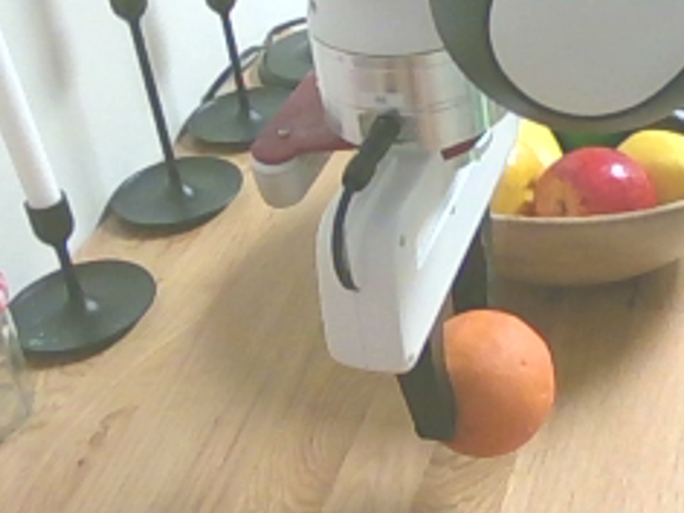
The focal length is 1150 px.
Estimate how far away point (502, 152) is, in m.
0.60
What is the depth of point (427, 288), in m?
0.50
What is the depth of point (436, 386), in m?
0.56
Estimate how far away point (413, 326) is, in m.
0.48
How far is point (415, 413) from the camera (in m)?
0.58
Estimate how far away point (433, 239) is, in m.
0.50
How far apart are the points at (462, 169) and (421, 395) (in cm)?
11.8
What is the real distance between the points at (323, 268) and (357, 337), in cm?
3.4
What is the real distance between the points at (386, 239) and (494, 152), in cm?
14.4
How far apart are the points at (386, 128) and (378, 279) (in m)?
0.06
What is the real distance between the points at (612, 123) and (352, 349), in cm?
16.8
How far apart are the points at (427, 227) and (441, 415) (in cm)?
12.6
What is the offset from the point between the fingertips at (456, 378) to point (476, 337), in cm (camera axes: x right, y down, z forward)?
1.0, -1.8, 2.1
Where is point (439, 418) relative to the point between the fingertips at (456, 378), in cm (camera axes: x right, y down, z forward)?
-0.7, 1.3, -3.5
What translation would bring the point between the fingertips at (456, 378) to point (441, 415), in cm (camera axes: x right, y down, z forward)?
-0.5, 1.1, -3.8
